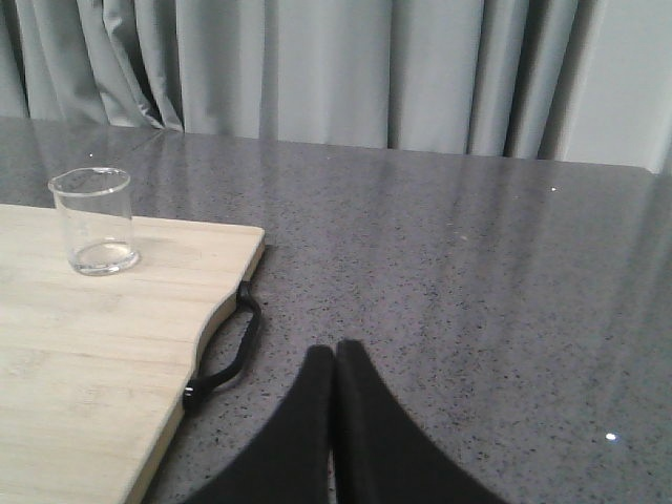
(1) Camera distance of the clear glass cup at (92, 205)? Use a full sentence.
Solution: The distance from the camera to the clear glass cup at (92, 205) is 32.2cm.
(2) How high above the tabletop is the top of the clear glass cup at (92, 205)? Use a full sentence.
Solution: Measured up from the tabletop, the highest point of the clear glass cup at (92, 205) is at 7.4cm.
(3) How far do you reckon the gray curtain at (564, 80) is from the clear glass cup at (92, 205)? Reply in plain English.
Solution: Straight-line distance, the gray curtain at (564, 80) to the clear glass cup at (92, 205): 59.7cm.
